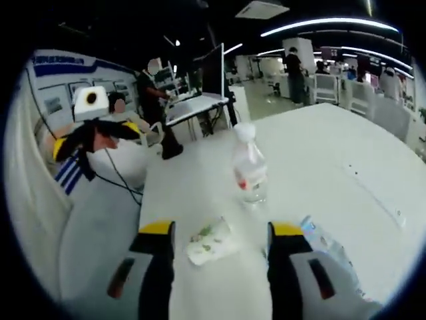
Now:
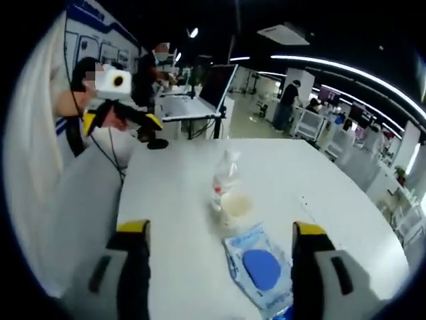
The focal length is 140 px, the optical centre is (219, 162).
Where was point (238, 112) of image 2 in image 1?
[254, 98]
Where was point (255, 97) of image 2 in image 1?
[264, 78]
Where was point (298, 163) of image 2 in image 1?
[330, 127]
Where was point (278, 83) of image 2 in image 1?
[280, 59]
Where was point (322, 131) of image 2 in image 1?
[340, 92]
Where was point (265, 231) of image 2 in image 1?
[317, 225]
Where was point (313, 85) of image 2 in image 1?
[313, 49]
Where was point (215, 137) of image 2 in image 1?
[233, 126]
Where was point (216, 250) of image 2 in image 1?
[256, 264]
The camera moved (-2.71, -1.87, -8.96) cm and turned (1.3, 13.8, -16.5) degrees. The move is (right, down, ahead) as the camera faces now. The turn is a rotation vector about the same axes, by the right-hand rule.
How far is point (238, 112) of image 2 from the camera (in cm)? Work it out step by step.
In image 1: (254, 98)
Lens distortion: too large to triangulate
Depth ≈ 440.4 cm
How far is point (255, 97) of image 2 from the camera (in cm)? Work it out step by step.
In image 1: (264, 78)
Lens distortion: too large to triangulate
Depth ≈ 496.2 cm
